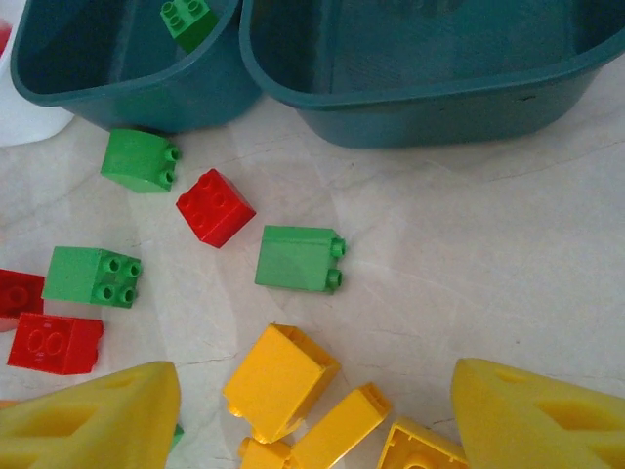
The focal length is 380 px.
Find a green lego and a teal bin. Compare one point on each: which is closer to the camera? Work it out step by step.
Green lego: at (298, 258), depth ~ 19.2 cm
Teal bin: at (376, 72), depth ~ 22.1 cm
Compare the depths: 19.2 < 22.1
Answer: green lego
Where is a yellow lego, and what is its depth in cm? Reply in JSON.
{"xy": [285, 371], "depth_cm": 16.2}
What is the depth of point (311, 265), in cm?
18.9
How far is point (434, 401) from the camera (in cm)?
16.9
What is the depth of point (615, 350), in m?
0.153
